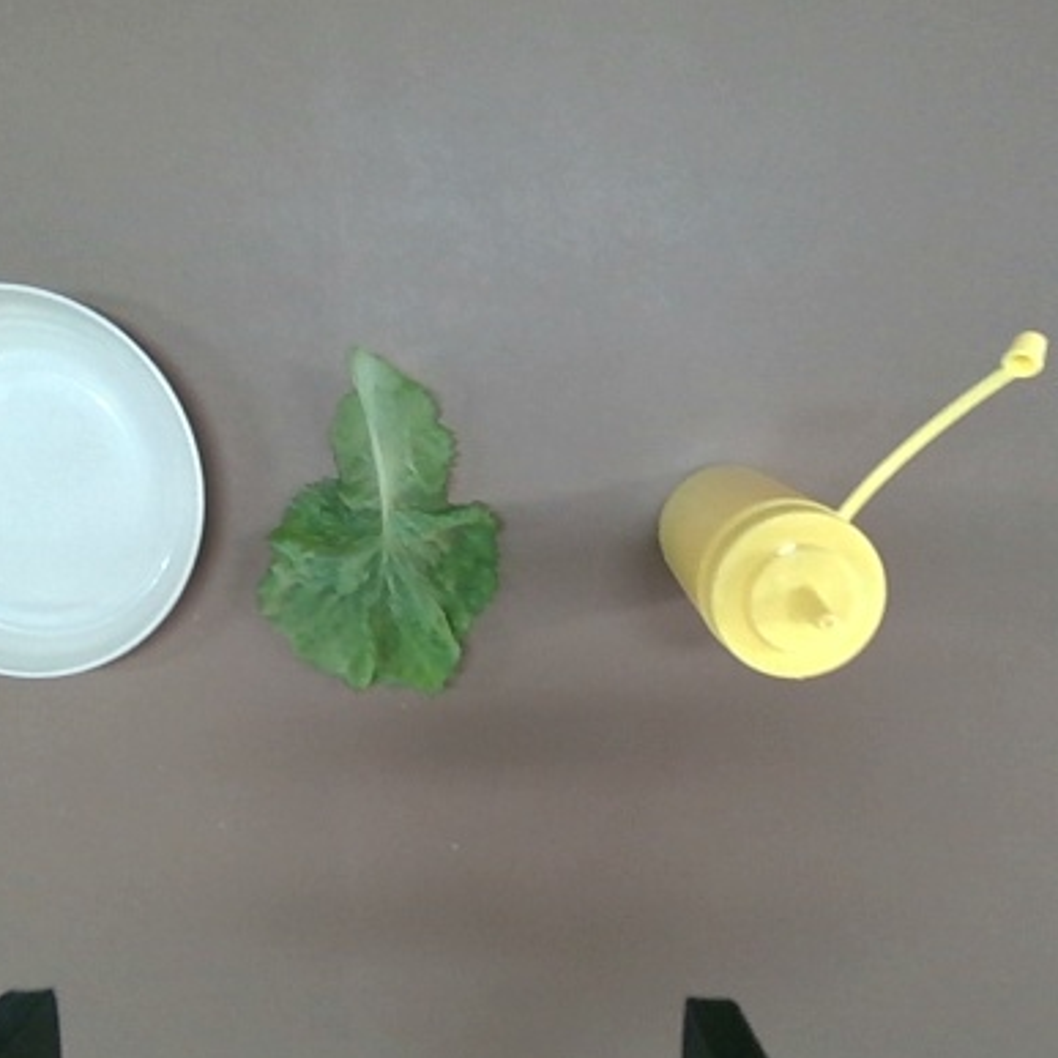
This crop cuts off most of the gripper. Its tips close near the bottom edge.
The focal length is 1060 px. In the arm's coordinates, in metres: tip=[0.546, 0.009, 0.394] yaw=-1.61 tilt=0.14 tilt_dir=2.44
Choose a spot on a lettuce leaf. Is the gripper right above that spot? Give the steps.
Lettuce leaf: at (384, 537)
Going straight down, the gripper lands at: (491, 580)
Offset right in the picture ≈ -0.053 m
Offset up in the picture ≈ 0.024 m
Picture right, in the arm's axes = (cos(yaw), sin(yaw)) = (cos(-1.61), sin(-1.61)) = (-0.039, -0.999)
Picture up, in the arm's axes = (-sin(yaw), cos(yaw)) = (0.999, -0.039)
Move = offset right * picture right + offset up * picture up = -0.053 * (-0.039, -0.999) + 0.024 * (0.999, -0.039) = (0.026, 0.052) m
Target = tip + move = (0.546, 0.009) + (0.026, 0.052) = (0.572, 0.061) m
Length of the move = sqrt(0.026^2 + 0.052^2) = 0.058 m
Lined up (within 0.02 m)? 0.058 >= 0.02, so no
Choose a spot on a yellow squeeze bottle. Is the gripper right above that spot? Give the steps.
Yellow squeeze bottle: at (775, 567)
Going straight down, the gripper lands at: (491, 580)
Offset right in the picture ≈ 0.106 m
Offset up in the picture ≈ 0.035 m
Picture right, in the arm's axes = (cos(yaw), sin(yaw)) = (cos(-1.61), sin(-1.61)) = (-0.039, -0.999)
Picture up, in the arm's axes = (-sin(yaw), cos(yaw)) = (0.999, -0.039)
Move = offset right * picture right + offset up * picture up = 0.106 * (-0.039, -0.999) + 0.035 * (0.999, -0.039) = (0.031, -0.107) m
Target = tip + move = (0.546, 0.009) + (0.031, -0.107) = (0.577, -0.098) m
Length of the move = sqrt(0.031^2 + (-0.107)^2) = 0.111 m
Lined up (within 0.02 m)? 0.111 >= 0.02, so no
